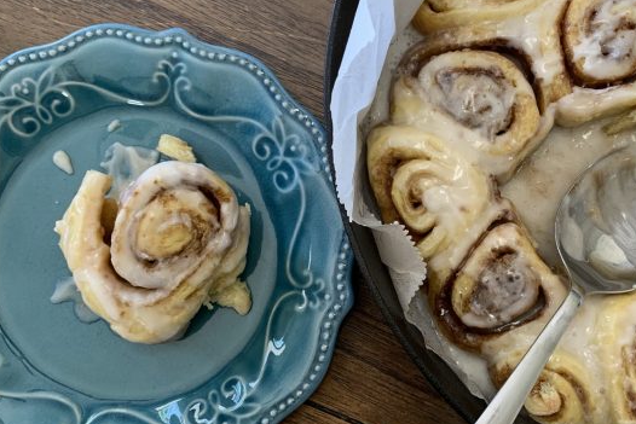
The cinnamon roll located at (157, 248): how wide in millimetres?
Looks like 82 mm.
